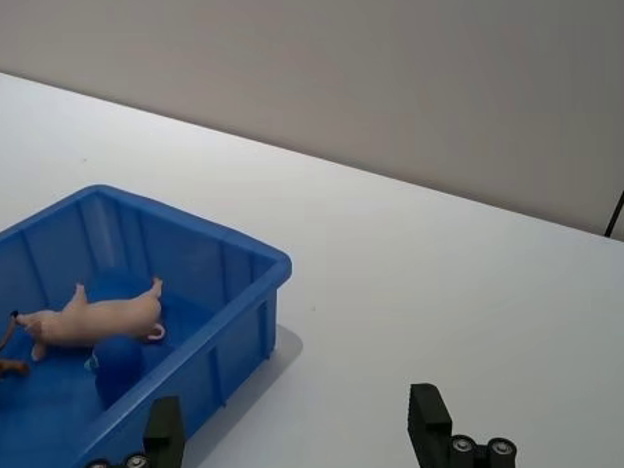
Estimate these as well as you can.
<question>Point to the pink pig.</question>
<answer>(98,321)</answer>
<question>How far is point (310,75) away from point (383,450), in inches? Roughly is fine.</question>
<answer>15 inches</answer>
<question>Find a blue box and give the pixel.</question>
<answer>(243,260)</answer>
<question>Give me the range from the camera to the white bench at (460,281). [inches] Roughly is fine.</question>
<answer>17 inches</answer>
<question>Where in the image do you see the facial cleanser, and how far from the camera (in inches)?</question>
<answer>not in frame</answer>
